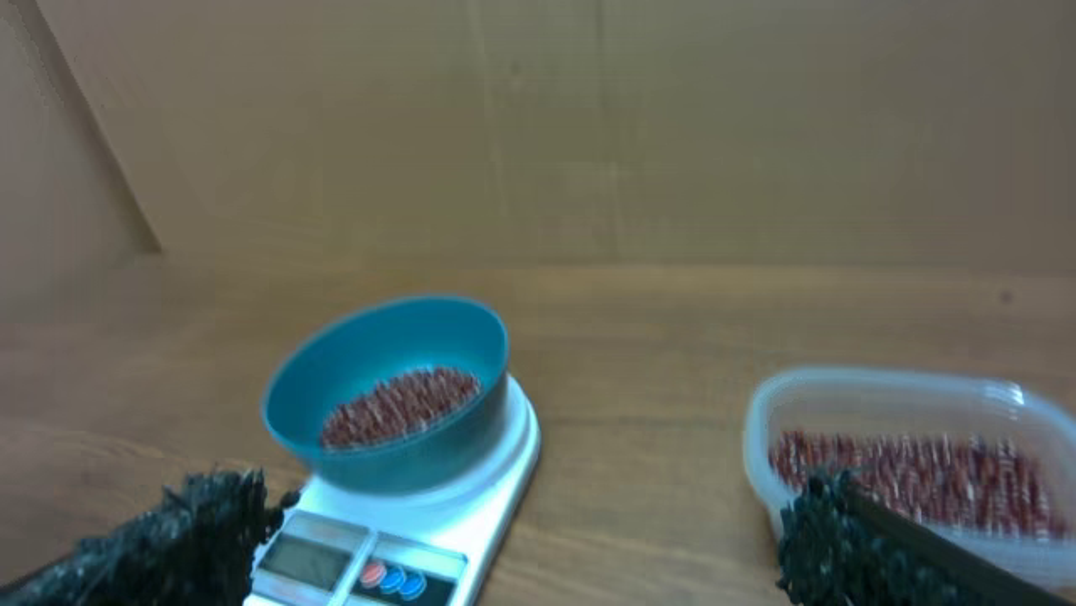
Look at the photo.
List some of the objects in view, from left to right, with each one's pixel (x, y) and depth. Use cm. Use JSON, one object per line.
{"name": "teal plastic bowl", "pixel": [343, 361], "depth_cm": 43.3}
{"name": "red bean", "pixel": [409, 403], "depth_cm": 40.6}
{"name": "white digital kitchen scale", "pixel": [434, 546], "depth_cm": 33.8}
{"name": "clear plastic container", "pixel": [849, 401], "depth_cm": 33.7}
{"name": "red bean", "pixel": [997, 489], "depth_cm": 29.0}

